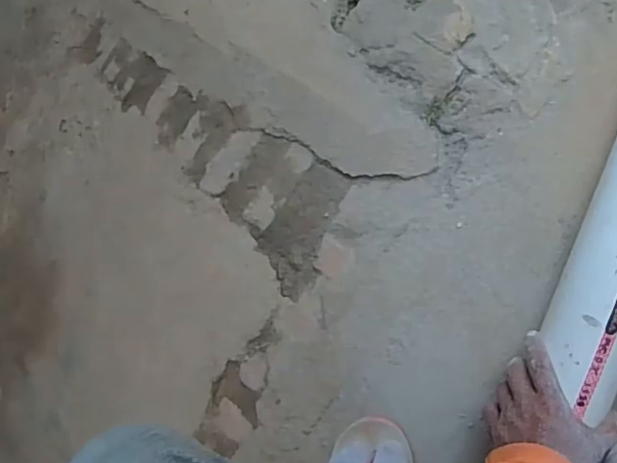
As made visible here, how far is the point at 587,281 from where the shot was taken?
46.3 cm

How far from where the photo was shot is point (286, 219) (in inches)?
27.52

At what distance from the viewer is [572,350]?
0.46 metres

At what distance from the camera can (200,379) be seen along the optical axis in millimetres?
724

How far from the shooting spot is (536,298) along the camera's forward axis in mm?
558

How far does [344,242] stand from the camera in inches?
26.16

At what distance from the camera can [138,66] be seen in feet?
2.77
